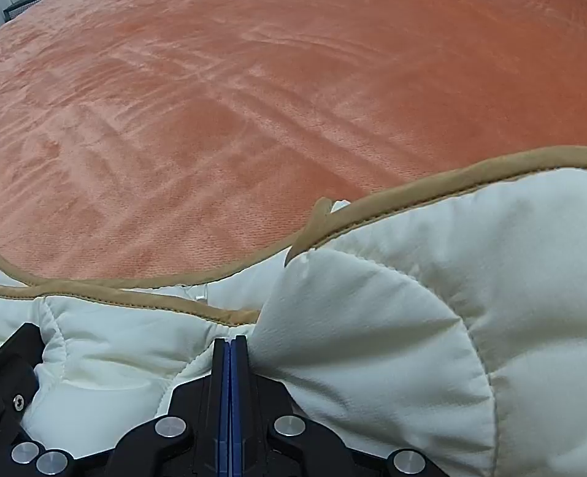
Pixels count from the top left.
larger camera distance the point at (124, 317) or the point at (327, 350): The point at (124, 317).
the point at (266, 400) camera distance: 3.3 inches.
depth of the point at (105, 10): 17.7 inches.
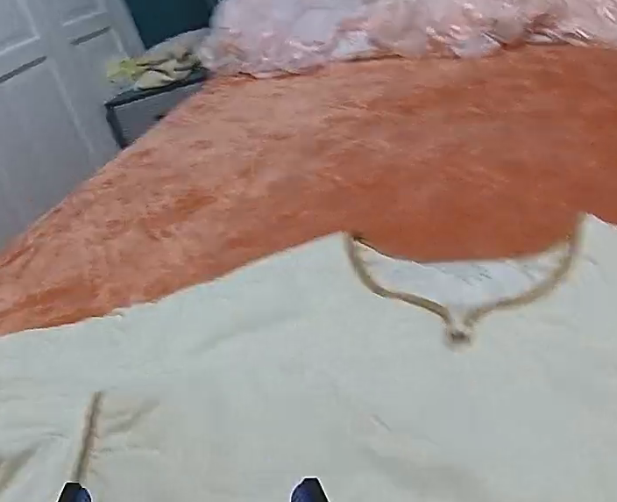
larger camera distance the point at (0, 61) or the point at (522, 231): The point at (0, 61).
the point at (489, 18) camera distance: 39.2 inches.
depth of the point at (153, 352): 13.4 inches.
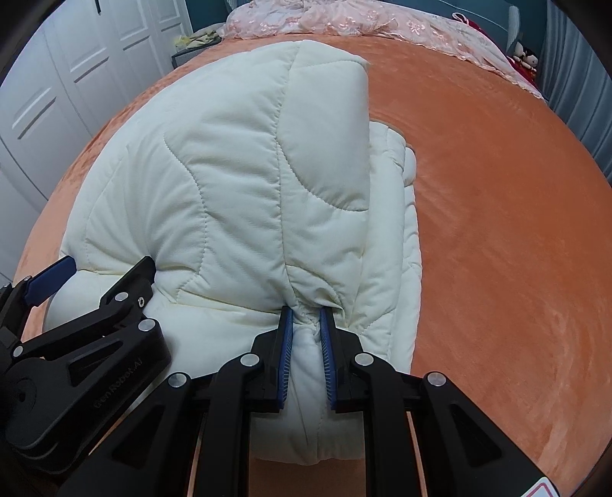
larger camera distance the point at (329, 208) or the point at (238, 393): The point at (329, 208).
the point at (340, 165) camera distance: 4.3 inches.
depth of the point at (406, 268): 5.3 inches.
